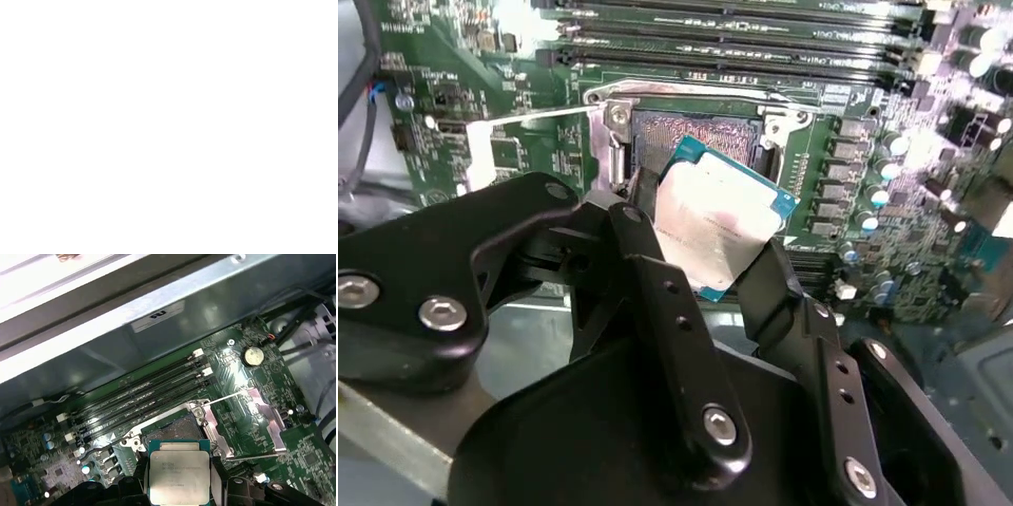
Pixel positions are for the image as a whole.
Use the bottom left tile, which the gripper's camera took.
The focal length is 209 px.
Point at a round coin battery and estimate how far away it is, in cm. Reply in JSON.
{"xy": [253, 354], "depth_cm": 21.6}
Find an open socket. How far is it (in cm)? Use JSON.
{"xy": [176, 430], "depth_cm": 21.4}
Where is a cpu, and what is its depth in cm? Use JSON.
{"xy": [179, 469], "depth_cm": 14.8}
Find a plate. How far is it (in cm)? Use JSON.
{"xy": [262, 412], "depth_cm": 17.4}
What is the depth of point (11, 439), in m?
0.22
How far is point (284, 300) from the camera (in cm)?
23.0
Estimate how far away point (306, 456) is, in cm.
21.6
